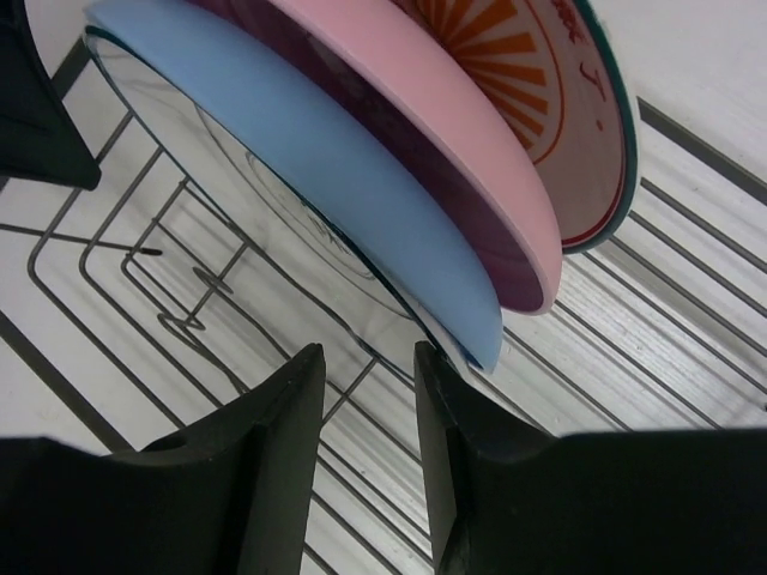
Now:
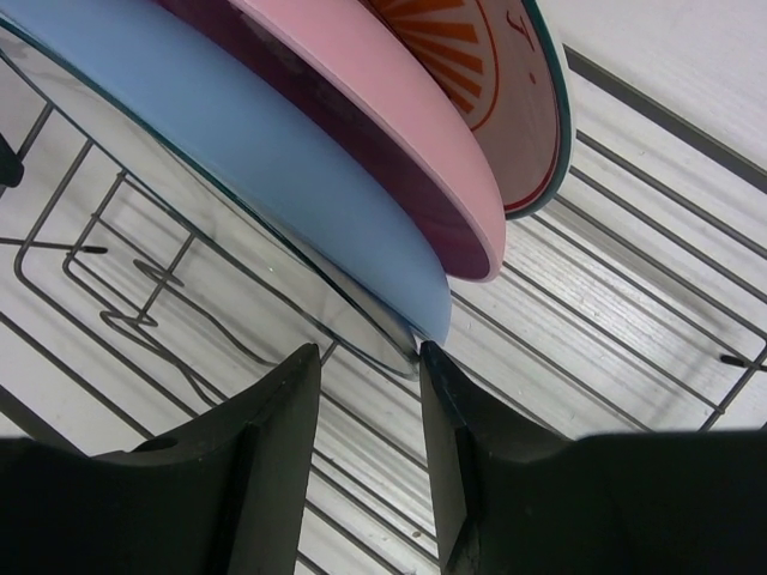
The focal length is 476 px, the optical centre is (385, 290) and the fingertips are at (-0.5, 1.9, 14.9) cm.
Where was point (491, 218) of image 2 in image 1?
[547, 247]
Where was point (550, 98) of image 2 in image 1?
[618, 145]
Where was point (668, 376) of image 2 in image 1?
[707, 420]
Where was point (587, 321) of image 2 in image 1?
[626, 357]
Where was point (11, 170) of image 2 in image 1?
[89, 174]
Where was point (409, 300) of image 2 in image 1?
[455, 315]
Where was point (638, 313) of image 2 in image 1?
[680, 354]
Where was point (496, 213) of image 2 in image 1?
[553, 243]
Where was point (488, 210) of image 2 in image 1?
[544, 238]
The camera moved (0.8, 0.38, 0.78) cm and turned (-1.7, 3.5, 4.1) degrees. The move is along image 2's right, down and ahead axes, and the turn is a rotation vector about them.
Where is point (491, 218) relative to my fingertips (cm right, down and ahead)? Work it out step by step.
Match in image 1: (547, 247)
Lens distortion: small
Without the rotation = (547, 247) rotated by (1.7, -3.5, -4.1) degrees = (512, 223)
Parallax in x = 512 - 491 = 21 px
Pixels from centre = 512 - 385 = 127 px
Depth = (focal length × move right - pixels from centre × move ahead) / parallax = (476 × 0.8 - 127 × 0.78) / 21 = (380.8 - 99.06) / 21 = 281.74 / 21 = 13.4 cm
Right of the camera = (x - centre x) × depth / focal length = (491 - 385) × 13.4 / 476 = 3.0 cm
Down from the camera = (y - centre y) × depth / focal length = (218 - 290) × 13.4 / 476 = -2.0 cm
From the fingertips = (right, down, depth) - fingertips = (3.0, -2.0, 13.4) - (-0.5, 1.9, 14.9) = (3.5, -3.9, -1.5) cm
If I closed now, would that point be between the fingertips? no
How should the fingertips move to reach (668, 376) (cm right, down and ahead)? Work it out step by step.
Match in image 1: (707, 420)
Lens distortion: small
Without the rotation = (707, 420) rotated by (1.7, -3.5, -4.1) degrees = (672, 379)
Parallax in x = 672 - 668 = 4 px, too small to triangulate
Depth by eye ≈ 25.3 cm
Right of the camera ≈ 15.2 cm
Down from the camera ≈ 4.6 cm
From the fingertips = (right, down, depth) - fingertips = (15.2, 4.6, 25.3) - (-0.5, 1.9, 14.9) = (15.7, 2.7, 10.4) cm
If I closed now, would that point be between the fingertips? no
